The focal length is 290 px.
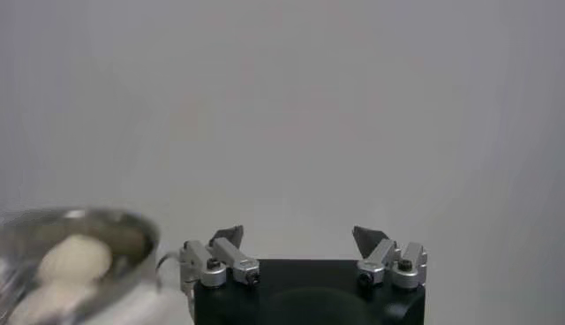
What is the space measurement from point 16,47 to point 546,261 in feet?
3.594

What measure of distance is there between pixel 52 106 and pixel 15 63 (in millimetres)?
137

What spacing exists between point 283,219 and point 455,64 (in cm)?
36.9

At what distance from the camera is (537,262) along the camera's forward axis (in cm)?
43.1

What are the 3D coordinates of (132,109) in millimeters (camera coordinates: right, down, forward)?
(-310, -109, 583)

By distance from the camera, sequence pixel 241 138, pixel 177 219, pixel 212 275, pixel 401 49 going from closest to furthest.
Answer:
pixel 212 275 < pixel 401 49 < pixel 241 138 < pixel 177 219

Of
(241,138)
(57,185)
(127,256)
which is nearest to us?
(127,256)

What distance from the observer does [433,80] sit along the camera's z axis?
431 millimetres

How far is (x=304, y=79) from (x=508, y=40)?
0.293 metres

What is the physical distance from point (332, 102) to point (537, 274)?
1.332 ft

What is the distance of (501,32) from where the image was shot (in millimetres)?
400

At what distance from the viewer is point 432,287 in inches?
18.69

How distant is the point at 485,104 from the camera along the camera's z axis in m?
0.418

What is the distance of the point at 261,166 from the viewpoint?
20.67 inches

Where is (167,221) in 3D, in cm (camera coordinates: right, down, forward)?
(-24.6, 11.9, 59.8)

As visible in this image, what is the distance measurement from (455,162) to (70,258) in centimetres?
55.2

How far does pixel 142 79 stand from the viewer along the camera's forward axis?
0.567 metres

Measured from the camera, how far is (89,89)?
0.606 metres

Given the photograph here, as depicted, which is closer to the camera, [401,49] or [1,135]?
[401,49]

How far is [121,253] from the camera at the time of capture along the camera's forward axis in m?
0.390

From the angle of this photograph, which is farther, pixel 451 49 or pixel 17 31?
pixel 17 31

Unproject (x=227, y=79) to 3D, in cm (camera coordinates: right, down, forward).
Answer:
(-10.5, -15.1, 52.1)

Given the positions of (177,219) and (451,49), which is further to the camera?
(177,219)
